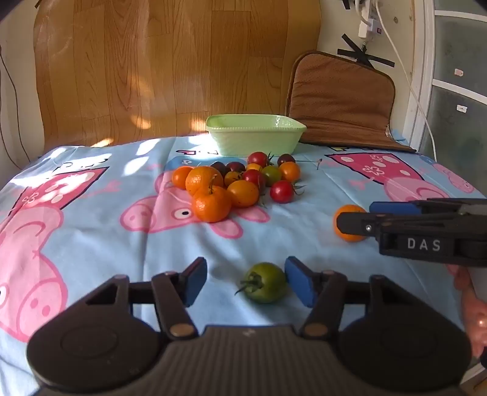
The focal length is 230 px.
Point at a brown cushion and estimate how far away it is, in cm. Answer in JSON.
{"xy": [341, 100], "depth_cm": 54.9}
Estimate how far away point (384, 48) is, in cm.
48.3
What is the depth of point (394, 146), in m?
0.48
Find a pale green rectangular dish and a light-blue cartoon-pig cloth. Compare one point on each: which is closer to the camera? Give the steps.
Pale green rectangular dish: pixel (256, 134), depth ≈ 34.7 cm
Light-blue cartoon-pig cloth: pixel (91, 219), depth ≈ 21.6 cm
Comparison: 21.6 < 34.7
Answer: light-blue cartoon-pig cloth
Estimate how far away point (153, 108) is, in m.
0.49
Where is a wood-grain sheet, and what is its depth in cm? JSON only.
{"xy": [170, 67], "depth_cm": 43.5}
